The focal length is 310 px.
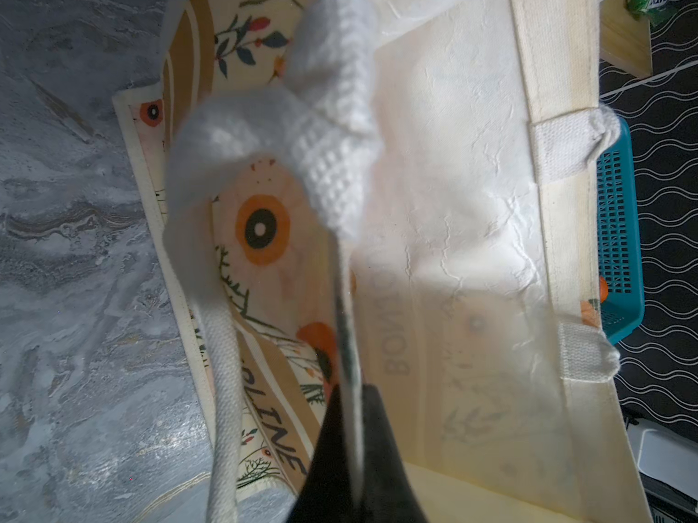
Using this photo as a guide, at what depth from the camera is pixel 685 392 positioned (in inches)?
21.96

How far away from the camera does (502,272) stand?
253 mm

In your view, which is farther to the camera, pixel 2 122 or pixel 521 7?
pixel 2 122

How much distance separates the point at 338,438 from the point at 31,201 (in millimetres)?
305

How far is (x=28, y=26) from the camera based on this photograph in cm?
23.7

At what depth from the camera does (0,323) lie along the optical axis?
0.777ft

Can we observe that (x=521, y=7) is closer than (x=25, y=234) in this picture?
Yes

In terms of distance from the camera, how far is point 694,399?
21.64 inches

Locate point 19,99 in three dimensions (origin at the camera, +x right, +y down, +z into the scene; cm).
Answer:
(-24.9, -11.5, 23.6)

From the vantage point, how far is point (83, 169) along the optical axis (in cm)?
25.6

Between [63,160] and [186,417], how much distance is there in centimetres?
22.8

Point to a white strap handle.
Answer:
(308,130)

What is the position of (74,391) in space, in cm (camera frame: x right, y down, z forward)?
(-21.7, 9.6, 25.8)

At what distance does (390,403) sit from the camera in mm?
297

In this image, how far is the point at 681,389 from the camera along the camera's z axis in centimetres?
56.3

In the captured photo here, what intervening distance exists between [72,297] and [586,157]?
39.2 centimetres

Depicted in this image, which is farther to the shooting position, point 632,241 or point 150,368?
point 632,241

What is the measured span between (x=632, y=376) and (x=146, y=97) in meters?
0.91
